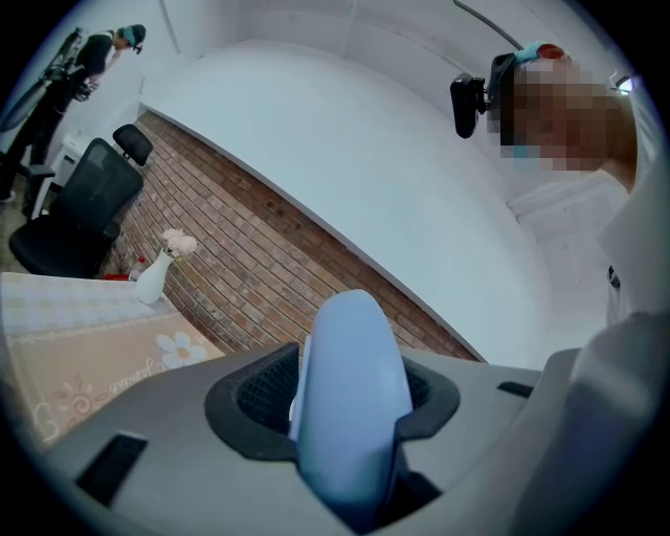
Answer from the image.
What distance is pixel 241,216 from the camera at? Round it.
Answer: ~74 cm
Need depth of pixel 208,338 from the camera. Round it.
Answer: ~63 cm
Depth of pixel 467,283 from the viewer? Round it.
Answer: ~78 cm
Please tell me the depth of pixel 434,200 as seen from the camera. Round it.
Answer: ~78 cm
Depth to pixel 250,292, please. Round it.
Answer: ~70 cm
